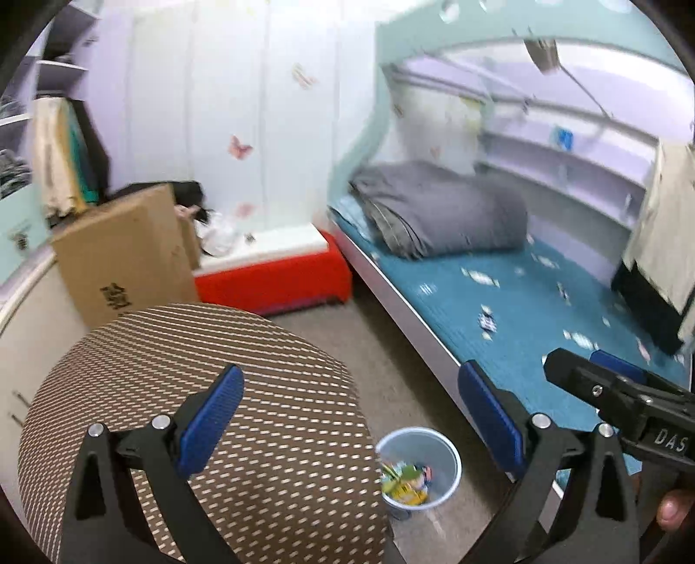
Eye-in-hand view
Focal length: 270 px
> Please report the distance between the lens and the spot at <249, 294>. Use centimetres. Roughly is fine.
about 125 centimetres
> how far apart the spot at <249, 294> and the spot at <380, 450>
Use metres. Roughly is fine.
about 0.94 metres
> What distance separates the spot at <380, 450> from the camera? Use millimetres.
about 635 millimetres
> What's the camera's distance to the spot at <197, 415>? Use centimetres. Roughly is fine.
about 7 centimetres
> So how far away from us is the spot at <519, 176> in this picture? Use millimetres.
about 1399 millimetres
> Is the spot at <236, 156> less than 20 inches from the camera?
nope
